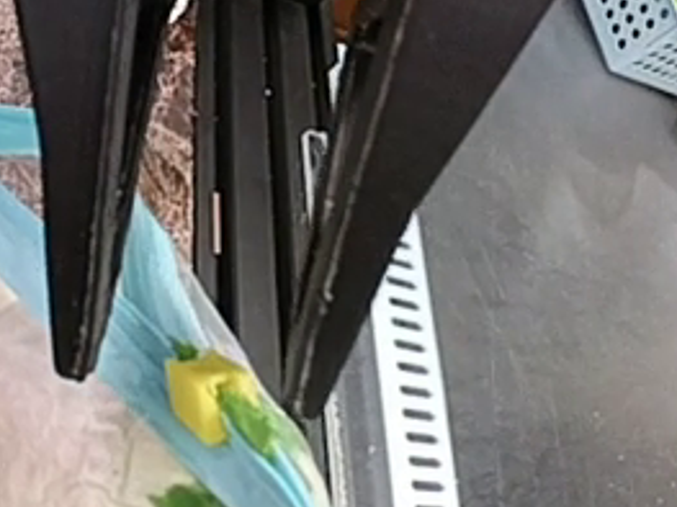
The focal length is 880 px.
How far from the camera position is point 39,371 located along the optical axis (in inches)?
5.17

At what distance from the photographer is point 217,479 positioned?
0.11 m

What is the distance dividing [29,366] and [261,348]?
0.22 metres

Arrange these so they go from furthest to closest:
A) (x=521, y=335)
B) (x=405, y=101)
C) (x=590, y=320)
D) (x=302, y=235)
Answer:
1. (x=590, y=320)
2. (x=521, y=335)
3. (x=302, y=235)
4. (x=405, y=101)

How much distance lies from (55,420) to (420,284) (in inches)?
12.18

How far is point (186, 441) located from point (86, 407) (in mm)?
18

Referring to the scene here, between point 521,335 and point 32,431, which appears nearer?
point 32,431

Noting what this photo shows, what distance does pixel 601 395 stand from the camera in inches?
18.78

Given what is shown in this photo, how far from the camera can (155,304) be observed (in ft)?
0.43

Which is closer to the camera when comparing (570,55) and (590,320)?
(590,320)

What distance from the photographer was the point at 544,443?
1.402ft

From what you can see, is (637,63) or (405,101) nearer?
(405,101)

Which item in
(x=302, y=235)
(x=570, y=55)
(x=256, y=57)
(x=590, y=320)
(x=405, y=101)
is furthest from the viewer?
(x=570, y=55)

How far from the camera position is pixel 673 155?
27.53 inches

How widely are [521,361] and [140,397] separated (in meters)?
0.35

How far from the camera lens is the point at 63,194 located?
0.338 feet

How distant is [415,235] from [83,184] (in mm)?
342

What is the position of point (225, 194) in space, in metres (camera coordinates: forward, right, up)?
(0.379, -0.049, 0.025)

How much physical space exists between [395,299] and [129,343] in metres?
0.29

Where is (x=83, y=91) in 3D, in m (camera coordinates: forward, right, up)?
(0.099, -0.030, 0.019)

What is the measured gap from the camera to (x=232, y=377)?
0.12 metres

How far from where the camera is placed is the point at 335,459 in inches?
13.45

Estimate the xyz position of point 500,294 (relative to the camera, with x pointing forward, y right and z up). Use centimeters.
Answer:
(46.1, 8.5, -2.2)
